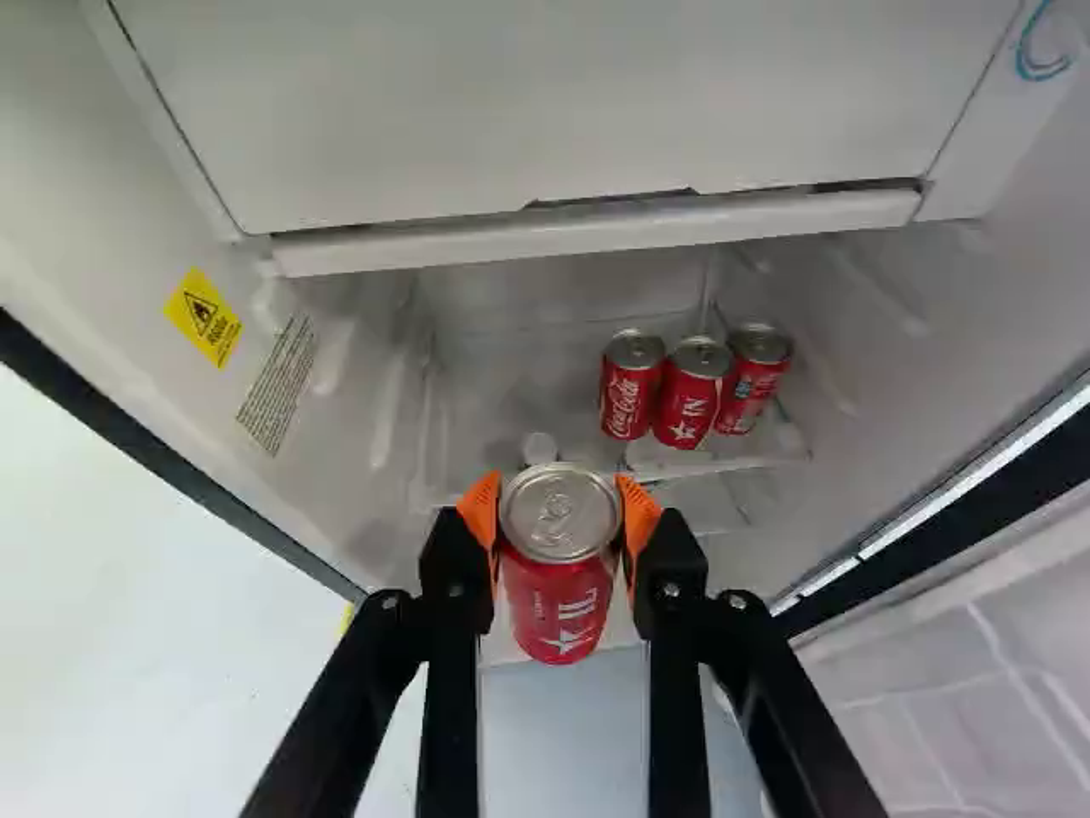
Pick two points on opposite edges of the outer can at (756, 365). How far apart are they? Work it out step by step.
Actual size ≈ 10.5 cm
Endpoints: (746, 432), (763, 324)
Size in the image = √((763 - 746)² + (432 - 324)²) = 109 px
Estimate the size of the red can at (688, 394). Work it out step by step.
Actual size ≈ 10.7 cm
Endpoints: (674, 447), (705, 337)
Size in the image = √((705 - 674)² + (447 - 337)²) = 114 px
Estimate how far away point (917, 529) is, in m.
0.304
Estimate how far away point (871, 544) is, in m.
0.354
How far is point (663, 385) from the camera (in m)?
0.362
